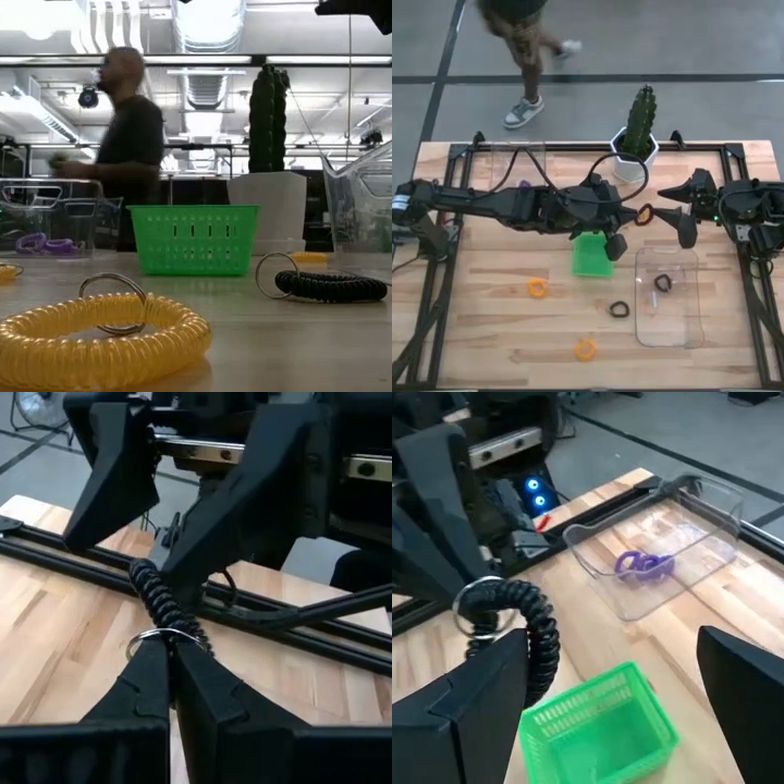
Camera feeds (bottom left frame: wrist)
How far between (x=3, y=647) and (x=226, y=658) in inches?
12.36

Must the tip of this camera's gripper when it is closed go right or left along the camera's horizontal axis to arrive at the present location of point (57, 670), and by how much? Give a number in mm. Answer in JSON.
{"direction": "left", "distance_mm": 176}

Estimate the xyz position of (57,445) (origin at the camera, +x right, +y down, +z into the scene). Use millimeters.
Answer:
(-1153, -1193, 2790)

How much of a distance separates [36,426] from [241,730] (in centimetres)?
343.9

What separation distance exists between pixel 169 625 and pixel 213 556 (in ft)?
0.122

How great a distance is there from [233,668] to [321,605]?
5.95 inches

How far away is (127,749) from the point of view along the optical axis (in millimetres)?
35

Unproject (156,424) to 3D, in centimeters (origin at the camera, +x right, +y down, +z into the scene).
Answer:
(-2.1, -8.6, 18.5)

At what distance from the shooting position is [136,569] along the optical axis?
13.0cm

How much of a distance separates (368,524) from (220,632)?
0.415 m

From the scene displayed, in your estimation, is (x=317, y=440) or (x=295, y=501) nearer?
(x=317, y=440)

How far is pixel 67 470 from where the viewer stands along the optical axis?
2.532 metres

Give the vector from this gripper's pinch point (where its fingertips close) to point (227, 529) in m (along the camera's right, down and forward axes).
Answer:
(0.018, -0.042, 0.024)

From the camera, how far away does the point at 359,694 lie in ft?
1.765

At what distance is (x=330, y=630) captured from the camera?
603 millimetres

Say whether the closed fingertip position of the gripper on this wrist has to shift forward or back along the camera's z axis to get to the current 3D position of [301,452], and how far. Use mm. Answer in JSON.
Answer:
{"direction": "forward", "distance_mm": 26}

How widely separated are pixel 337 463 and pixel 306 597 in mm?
545

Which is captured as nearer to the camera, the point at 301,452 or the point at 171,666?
the point at 171,666

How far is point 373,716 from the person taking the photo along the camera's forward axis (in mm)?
515

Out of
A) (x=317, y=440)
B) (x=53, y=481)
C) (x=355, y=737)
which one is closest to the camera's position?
(x=355, y=737)

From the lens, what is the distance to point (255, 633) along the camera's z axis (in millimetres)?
573

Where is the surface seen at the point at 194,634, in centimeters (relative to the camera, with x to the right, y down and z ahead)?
(-0.1, 1.5, 11.2)

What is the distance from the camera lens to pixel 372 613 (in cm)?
66.3

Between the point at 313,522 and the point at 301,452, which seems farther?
the point at 313,522

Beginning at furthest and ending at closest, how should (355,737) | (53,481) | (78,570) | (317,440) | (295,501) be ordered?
(53,481)
(78,570)
(295,501)
(317,440)
(355,737)

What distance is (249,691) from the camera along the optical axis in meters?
0.074

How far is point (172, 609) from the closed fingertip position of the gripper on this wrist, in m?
0.015
